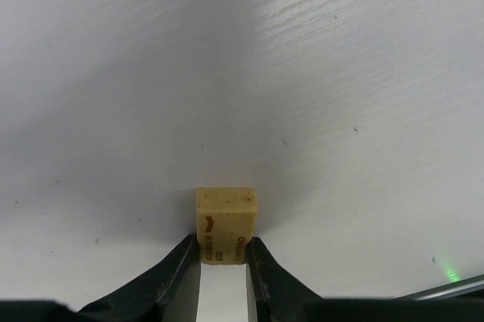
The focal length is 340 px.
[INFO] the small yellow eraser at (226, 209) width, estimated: 0.021 metres
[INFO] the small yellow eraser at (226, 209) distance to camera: 0.122 metres
